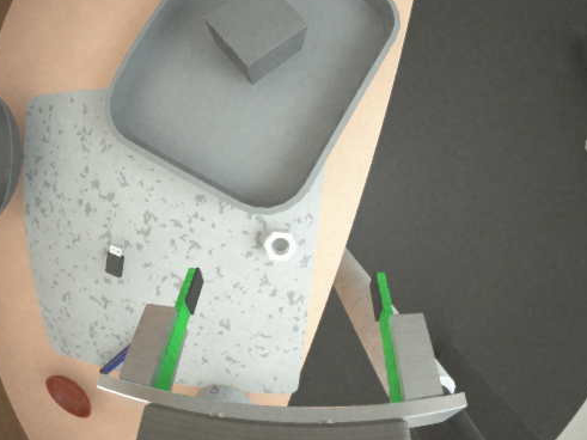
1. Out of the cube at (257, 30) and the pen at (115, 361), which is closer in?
the cube
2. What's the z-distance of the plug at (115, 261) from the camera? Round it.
26 centimetres
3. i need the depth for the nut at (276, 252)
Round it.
27 centimetres
